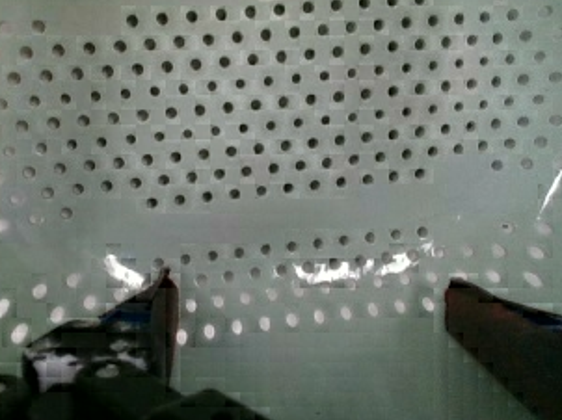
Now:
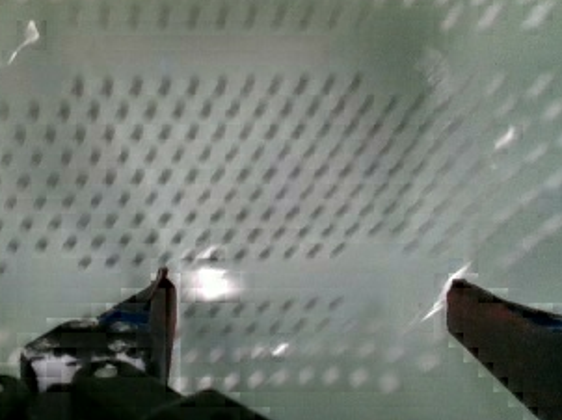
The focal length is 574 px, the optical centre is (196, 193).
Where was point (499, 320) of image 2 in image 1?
on the gripper
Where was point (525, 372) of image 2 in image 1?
on the gripper
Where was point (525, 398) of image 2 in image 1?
on the gripper
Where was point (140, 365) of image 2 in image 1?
on the gripper
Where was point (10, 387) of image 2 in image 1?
on the gripper
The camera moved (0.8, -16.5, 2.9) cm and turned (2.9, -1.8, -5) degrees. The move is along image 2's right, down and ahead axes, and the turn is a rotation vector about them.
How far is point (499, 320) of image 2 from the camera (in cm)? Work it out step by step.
Same point in image 1: it moves with the camera, so can't triangulate
Depth: about 14.4 cm
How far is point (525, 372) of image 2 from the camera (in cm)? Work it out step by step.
Same point in image 1: it moves with the camera, so can't triangulate
Depth: about 13.3 cm
